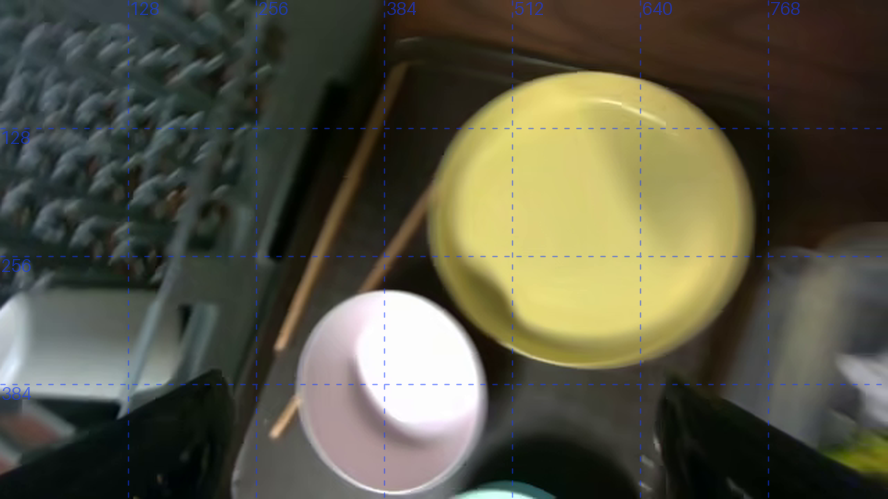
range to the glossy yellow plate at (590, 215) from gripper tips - 231 mm.
